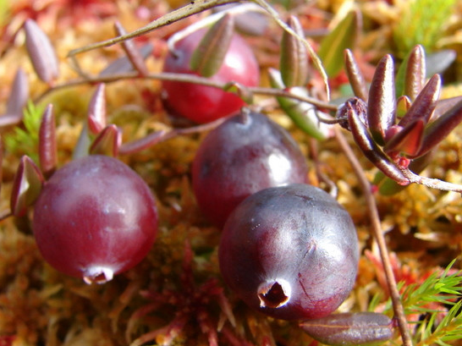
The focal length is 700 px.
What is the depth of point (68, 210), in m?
0.061
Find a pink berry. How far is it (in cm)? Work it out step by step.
Position in the image: (94, 218)
Edges: (52, 264), (136, 174)
Apparent size = √((136 − 52)² + (264 − 174)²) = 123 px
Actual size ≈ 1.1 cm
Distance from the camera = focal length × actual size ÷ apparent size = 700 × 1.1 ÷ 123 = 6.3 cm
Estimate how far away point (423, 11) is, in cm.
8.4
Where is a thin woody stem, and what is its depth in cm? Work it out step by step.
Position in the image: (185, 79)
Edges: (41, 94), (335, 107)
Apparent size = √((335 − 41)² + (107 − 94)²) = 294 px
Actual size ≈ 3.0 cm
Distance from the camera = focal length × actual size ÷ apparent size = 700 × 3.0 ÷ 294 = 7.1 cm
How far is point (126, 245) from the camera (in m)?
0.061
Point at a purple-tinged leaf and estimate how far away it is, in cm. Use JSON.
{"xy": [349, 328], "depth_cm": 5.9}
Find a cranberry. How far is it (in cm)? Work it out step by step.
Position in the image: (289, 251)
Edges: (225, 224), (354, 278)
Apparent size = √((354 − 225)² + (278 − 224)²) = 140 px
Actual size ≈ 1.1 cm
Distance from the camera = focal length × actual size ÷ apparent size = 700 × 1.1 ÷ 140 = 5.5 cm
